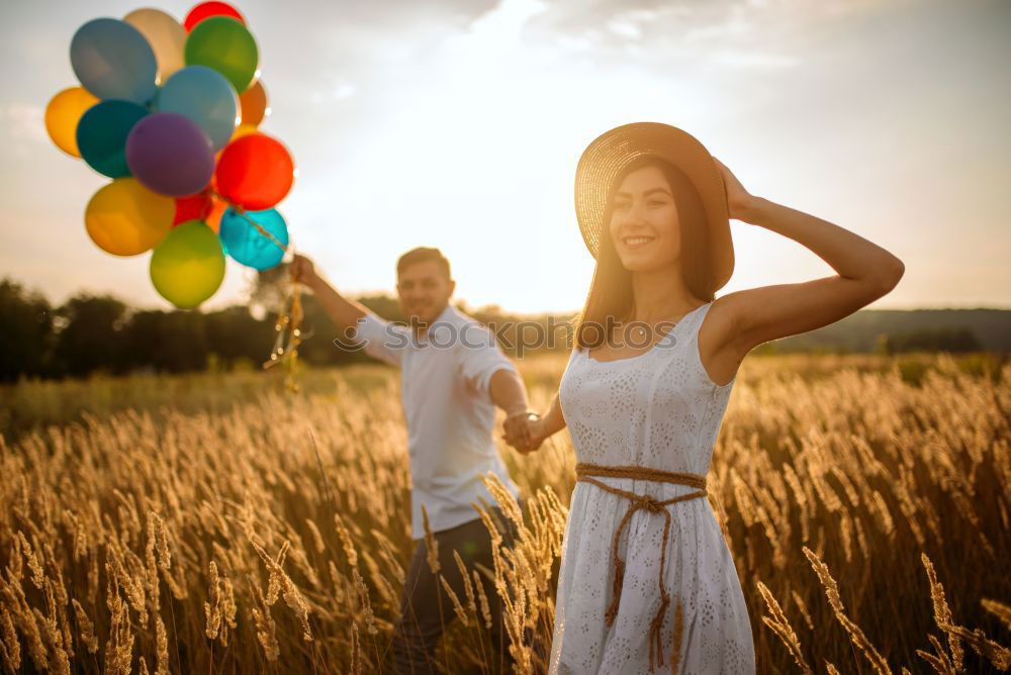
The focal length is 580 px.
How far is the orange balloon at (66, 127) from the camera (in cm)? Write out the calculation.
Edge pixels: (80, 86), (60, 150)
Real size ≈ 34.8 cm
Size in pixels = √((80 − 60)² + (150 − 86)²) = 67 px
Distance = focal length × real size / size in pixels = 580 × 34.8 / 67 = 301.3 cm
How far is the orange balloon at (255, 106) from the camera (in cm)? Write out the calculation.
Edge pixels: (257, 80), (258, 127)
Real size ≈ 27.3 cm
Size in pixels = √((258 − 257)² + (127 − 80)²) = 47 px
Distance = focal length × real size / size in pixels = 580 × 27.3 / 47 = 336.9 cm
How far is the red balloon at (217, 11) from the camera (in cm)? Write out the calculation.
Edge pixels: (182, 24), (244, 16)
Real size ≈ 34.5 cm
Size in pixels = √((244 − 182)² + (24 − 16)²) = 63 px
Distance = focal length × real size / size in pixels = 580 × 34.5 / 63 = 317.6 cm
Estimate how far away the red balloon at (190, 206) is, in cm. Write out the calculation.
Edge pixels: (175, 211), (213, 204)
Real size ≈ 19.8 cm
Size in pixels = √((213 − 175)² + (211 − 204)²) = 39 px
Distance = focal length × real size / size in pixels = 580 × 19.8 / 39 = 294.5 cm
